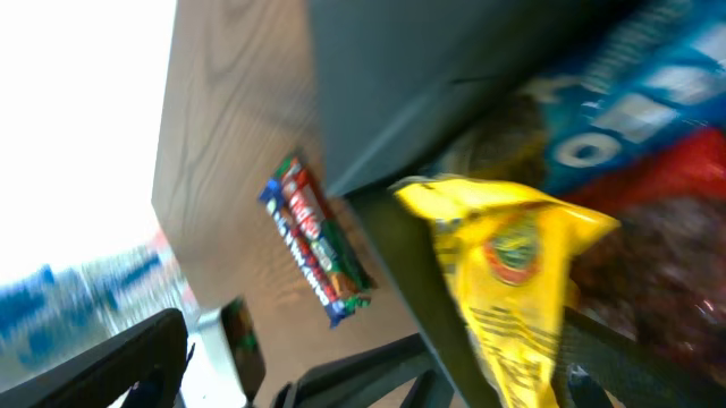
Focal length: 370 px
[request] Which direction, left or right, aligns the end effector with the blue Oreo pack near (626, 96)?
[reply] Right.
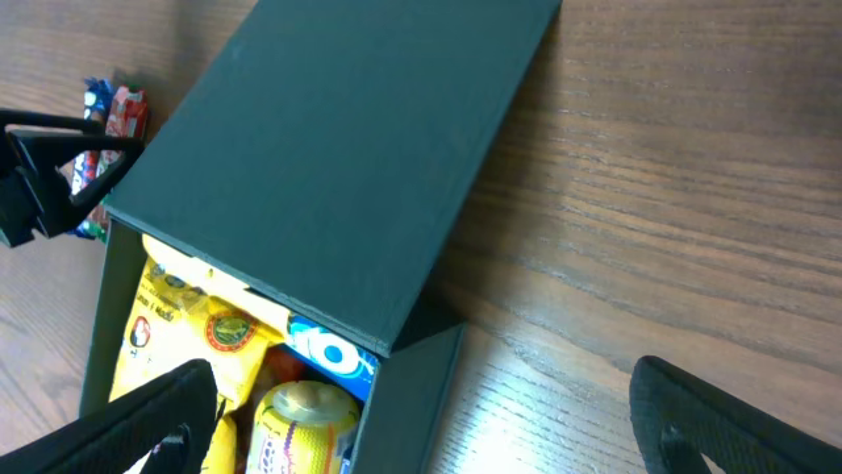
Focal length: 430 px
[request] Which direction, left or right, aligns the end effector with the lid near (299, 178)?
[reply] Left.
